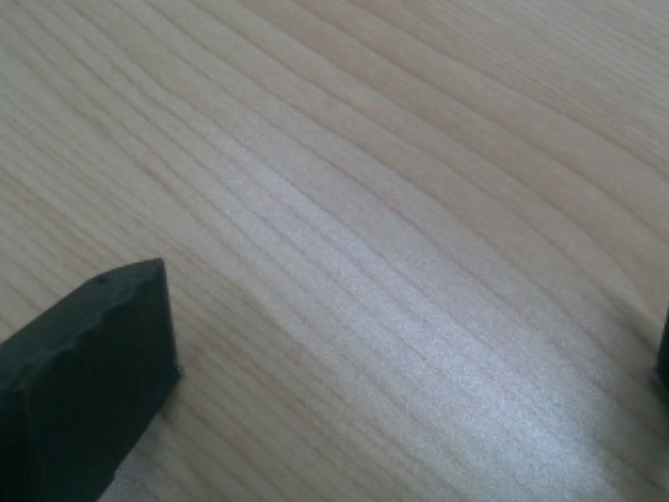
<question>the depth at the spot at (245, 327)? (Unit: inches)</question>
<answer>4.0 inches</answer>
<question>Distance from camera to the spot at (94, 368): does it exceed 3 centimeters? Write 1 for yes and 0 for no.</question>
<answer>1</answer>
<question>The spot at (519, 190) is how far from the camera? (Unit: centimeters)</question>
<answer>11.2 centimeters</answer>
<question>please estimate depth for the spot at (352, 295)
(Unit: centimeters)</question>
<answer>10.3 centimeters</answer>
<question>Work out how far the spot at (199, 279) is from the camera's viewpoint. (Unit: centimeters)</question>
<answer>10.7 centimeters</answer>
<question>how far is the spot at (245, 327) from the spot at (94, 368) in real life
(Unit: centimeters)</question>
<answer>3.9 centimeters</answer>
